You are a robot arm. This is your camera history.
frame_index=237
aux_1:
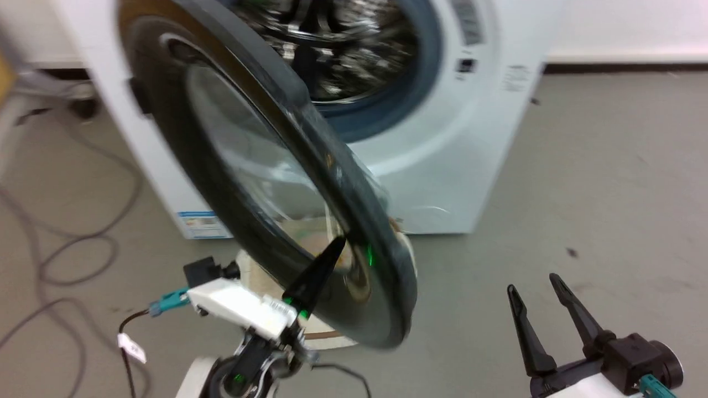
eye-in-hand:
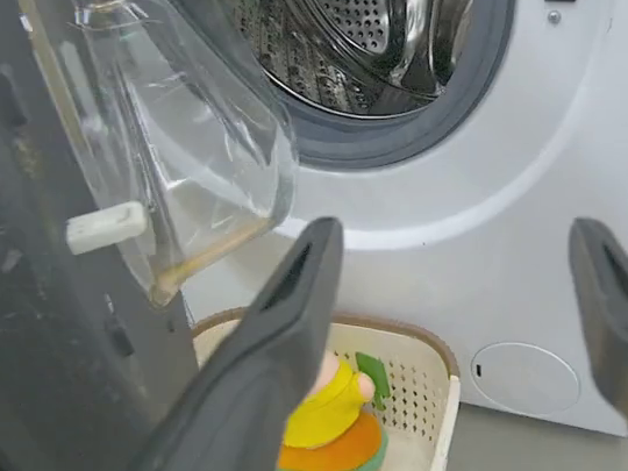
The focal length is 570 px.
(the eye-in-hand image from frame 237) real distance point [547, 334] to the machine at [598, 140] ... 0.212 metres.
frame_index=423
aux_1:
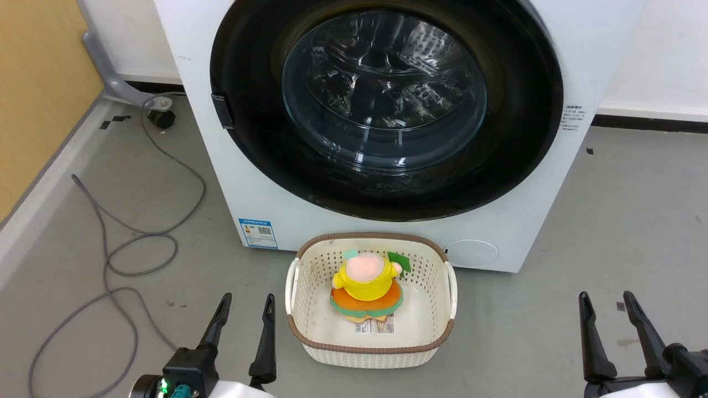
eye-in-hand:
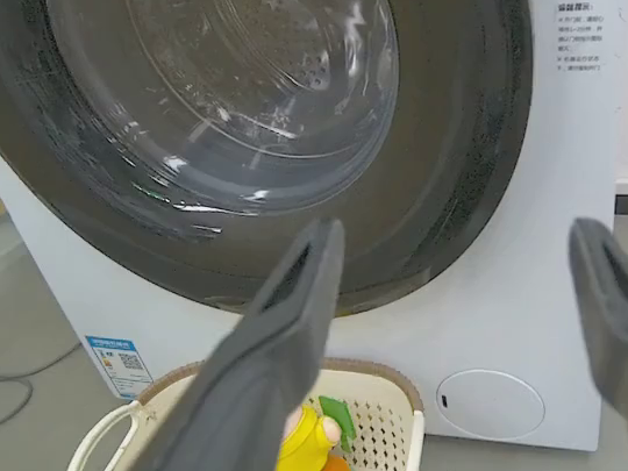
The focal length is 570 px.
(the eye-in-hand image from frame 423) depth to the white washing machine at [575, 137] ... 0.382 metres.
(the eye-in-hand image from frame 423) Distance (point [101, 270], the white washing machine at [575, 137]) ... 0.516 metres.
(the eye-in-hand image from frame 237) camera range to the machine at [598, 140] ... 0.387 metres.
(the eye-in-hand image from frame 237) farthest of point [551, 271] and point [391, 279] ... Point [391, 279].
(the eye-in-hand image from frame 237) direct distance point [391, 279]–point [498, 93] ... 0.222 metres.
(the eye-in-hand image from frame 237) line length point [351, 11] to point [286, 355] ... 0.840 metres.
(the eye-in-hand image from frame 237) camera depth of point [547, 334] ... 0.518 metres.
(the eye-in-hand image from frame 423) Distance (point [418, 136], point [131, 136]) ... 0.289 metres.
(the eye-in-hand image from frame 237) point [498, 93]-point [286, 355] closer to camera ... Point [286, 355].
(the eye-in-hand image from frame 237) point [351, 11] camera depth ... 0.846 metres.
